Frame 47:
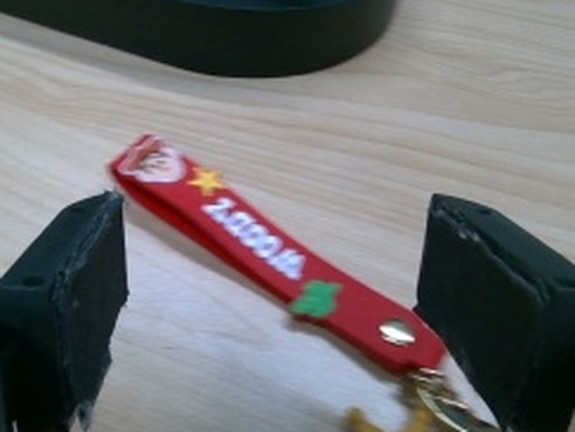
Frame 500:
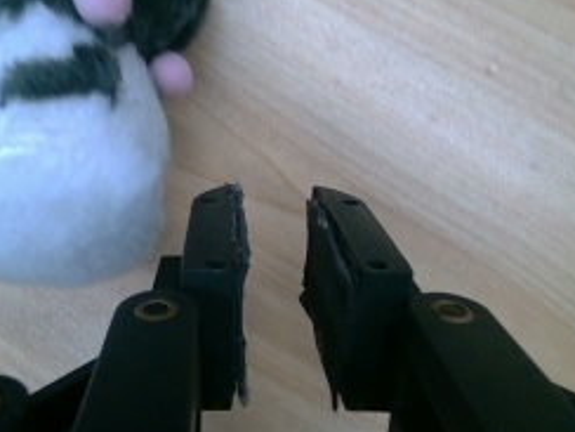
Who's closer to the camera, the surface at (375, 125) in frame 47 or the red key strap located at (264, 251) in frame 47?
It's the red key strap located at (264, 251) in frame 47.
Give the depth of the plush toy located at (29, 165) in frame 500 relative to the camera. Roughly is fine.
Depth: 8 cm.
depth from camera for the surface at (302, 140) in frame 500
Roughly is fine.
About 13 cm from the camera.
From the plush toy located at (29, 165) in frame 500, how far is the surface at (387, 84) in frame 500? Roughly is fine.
~9 cm
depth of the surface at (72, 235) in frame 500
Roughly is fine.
Somewhere near 8 cm.
